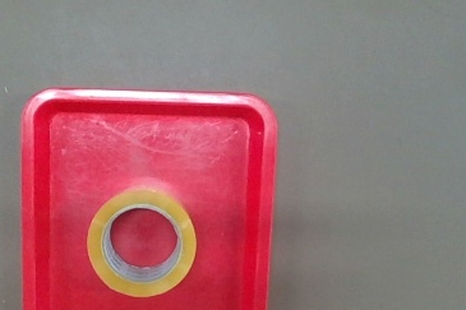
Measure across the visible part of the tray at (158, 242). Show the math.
True size ≈ 26.4 cm
Endpoints: (22, 240), (271, 245)
Size in the image = sqrt((271 - 22)^2 + (245 - 240)^2) = 249 px
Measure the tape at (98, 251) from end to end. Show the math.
True size ≈ 11.2 cm
Endpoints: (117, 194), (166, 291)
Size in the image = sqrt((166 - 117)^2 + (291 - 194)^2) = 109 px
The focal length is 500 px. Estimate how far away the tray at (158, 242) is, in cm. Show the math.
Distance = focal length * true size / size in the image = 500 * 26.4 / 249 = 53.0 cm
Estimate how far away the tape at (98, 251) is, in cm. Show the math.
Distance = focal length * true size / size in the image = 500 * 11.2 / 109 = 51.4 cm
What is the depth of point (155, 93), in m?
0.514
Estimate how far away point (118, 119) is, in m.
0.535
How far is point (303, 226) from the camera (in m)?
0.553
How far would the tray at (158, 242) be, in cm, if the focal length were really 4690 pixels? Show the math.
Distance = focal length * true size / size in the image = 4690 * 26.4 / 249 = 497.3 cm
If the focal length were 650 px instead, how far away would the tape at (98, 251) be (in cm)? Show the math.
Distance = focal length * true size / size in the image = 650 * 11.2 / 109 = 66.8 cm
